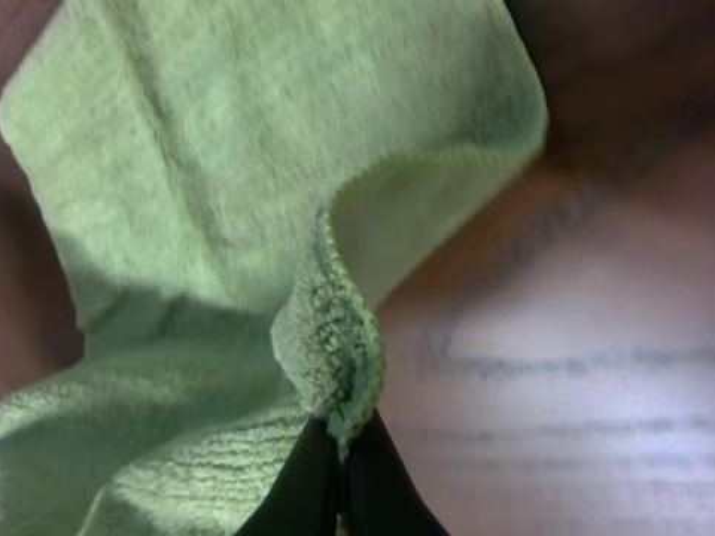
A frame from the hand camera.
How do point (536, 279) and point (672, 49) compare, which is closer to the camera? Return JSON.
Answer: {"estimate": "point (672, 49)"}
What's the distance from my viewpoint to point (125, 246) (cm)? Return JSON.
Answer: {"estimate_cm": 24.9}
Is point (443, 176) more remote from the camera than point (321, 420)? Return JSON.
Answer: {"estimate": true}
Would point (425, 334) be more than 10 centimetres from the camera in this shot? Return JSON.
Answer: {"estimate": true}
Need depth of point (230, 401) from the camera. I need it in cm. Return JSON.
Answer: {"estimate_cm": 19.1}
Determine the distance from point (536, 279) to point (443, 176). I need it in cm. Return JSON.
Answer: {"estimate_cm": 4.2}
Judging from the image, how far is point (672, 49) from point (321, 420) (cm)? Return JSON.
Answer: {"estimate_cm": 11.4}
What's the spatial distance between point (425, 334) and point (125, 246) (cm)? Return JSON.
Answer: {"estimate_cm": 16.9}
